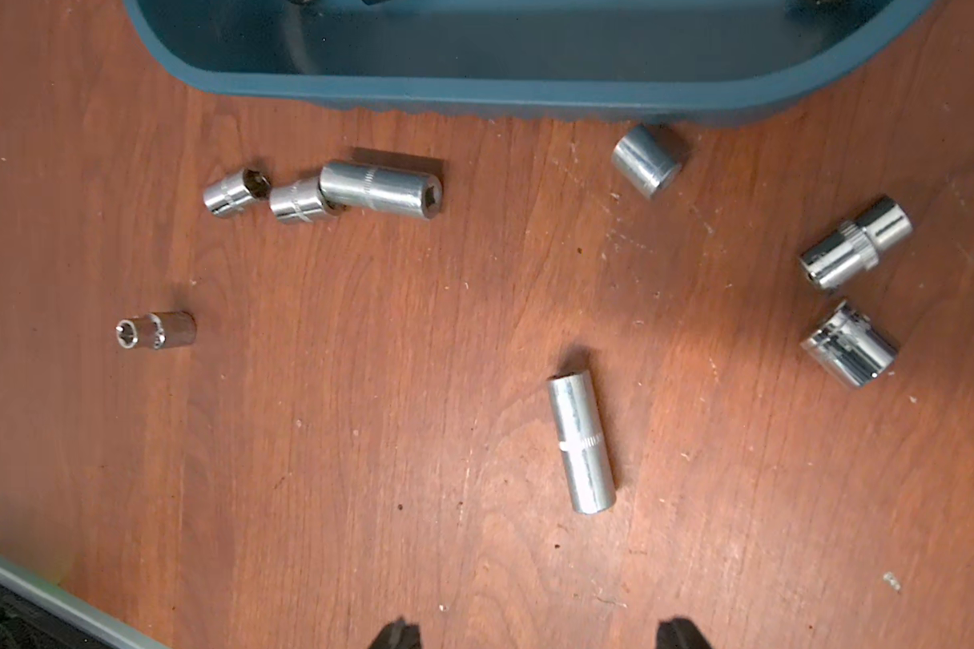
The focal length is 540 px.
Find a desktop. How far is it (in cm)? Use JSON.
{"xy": [298, 473], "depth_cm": 25.3}
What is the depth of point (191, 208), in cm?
25.8
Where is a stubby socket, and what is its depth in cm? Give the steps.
Pixel: (648, 160)
Edges: (622, 137), (667, 184)
Span in pixels = sqrt((667 - 622)**2 + (184 - 137)**2) = 65 px
Actual span ~ 2.1 cm
Depth = focal length * actual span / span in pixels = 540 * 2.1 / 65 = 17.4 cm
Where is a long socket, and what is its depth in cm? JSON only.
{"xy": [581, 443], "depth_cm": 19.3}
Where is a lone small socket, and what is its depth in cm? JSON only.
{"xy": [154, 331], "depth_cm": 24.9}
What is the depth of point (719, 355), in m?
0.188
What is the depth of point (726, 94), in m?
0.119
